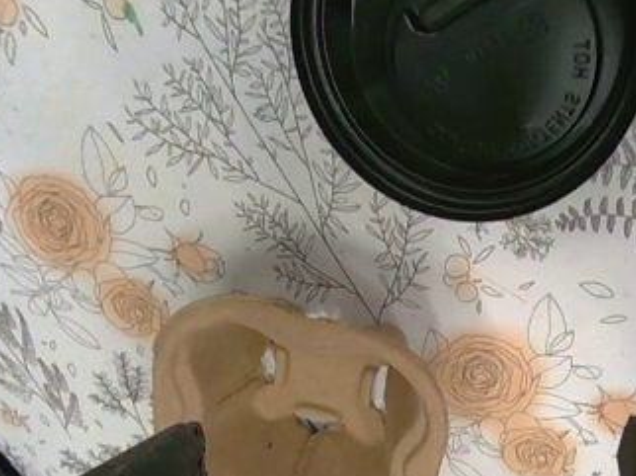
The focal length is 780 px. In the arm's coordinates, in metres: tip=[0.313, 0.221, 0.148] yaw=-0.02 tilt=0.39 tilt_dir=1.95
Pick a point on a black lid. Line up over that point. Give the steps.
Black lid: pixel (473, 6)
Going straight down, the gripper lands at: (478, 204)
Gap right in the image: about 0.000 m
Gap up in the image: about 0.067 m
Image right, in the arm's axes = (cos(yaw), sin(yaw)) = (cos(-0.02), sin(-0.02)) = (1.000, -0.020)
Image up, in the arm's axes = (-sin(yaw), cos(yaw)) = (0.020, 1.000)
Move = gap right * image right + gap up * image up = 0.000 * (1.000, -0.020) + 0.067 * (0.020, 1.000) = (0.001, 0.067) m
Target = tip + move = (0.313, 0.221) + (0.001, 0.067) = (0.314, 0.288) m
Distance to move = sqrt(0.001^2 + 0.067^2) = 0.067 m
Lined up to begin with (within 0.02 m)? 0.067 >= 0.02, so no
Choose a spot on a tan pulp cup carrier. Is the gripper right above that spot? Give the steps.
Tan pulp cup carrier: pixel (320, 411)
Going straight down, the gripper lands at: (478, 204)
Gap right in the image: about -0.061 m
Gap up in the image: about -0.093 m
Image right, in the arm's axes = (cos(yaw), sin(yaw)) = (cos(-0.02), sin(-0.02)) = (1.000, -0.020)
Image up, in the arm's axes = (-sin(yaw), cos(yaw)) = (0.020, 1.000)
Move = gap right * image right + gap up * image up = -0.061 * (1.000, -0.020) + (-0.093) * (0.020, 1.000) = (-0.063, -0.092) m
Target = tip + move = (0.313, 0.221) + (-0.063, -0.092) = (0.250, 0.129) m
Distance to move = sqrt((-0.063)^2 + (-0.092)^2) = 0.112 m
Lined up (within 0.02 m)? 0.112 >= 0.02, so no
